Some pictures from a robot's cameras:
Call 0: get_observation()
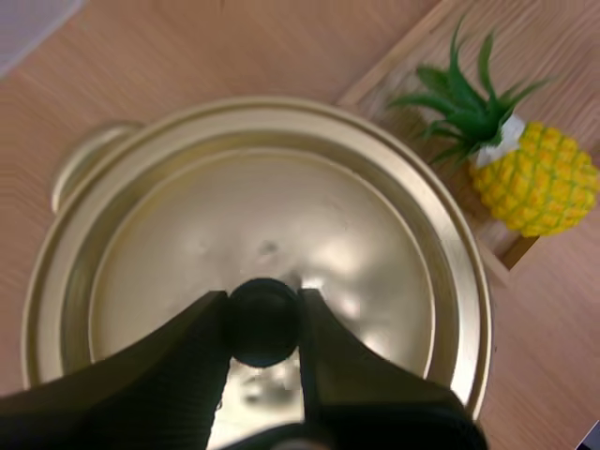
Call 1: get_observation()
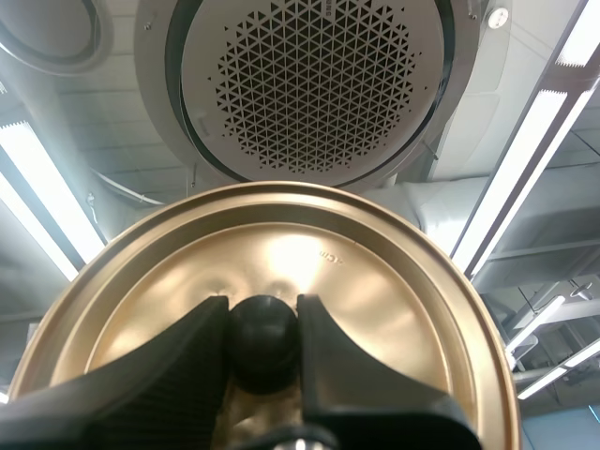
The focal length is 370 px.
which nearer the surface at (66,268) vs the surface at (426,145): the surface at (426,145)
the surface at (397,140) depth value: 118 centimeters
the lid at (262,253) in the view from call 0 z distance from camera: 16 centimeters
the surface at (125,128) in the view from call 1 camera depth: 189 centimeters
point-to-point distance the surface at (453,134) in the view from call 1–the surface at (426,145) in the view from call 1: 38 centimeters
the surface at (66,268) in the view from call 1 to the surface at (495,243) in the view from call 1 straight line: 201 centimeters
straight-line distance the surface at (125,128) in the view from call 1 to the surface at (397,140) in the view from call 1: 145 centimeters
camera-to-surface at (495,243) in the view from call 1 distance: 182 centimeters
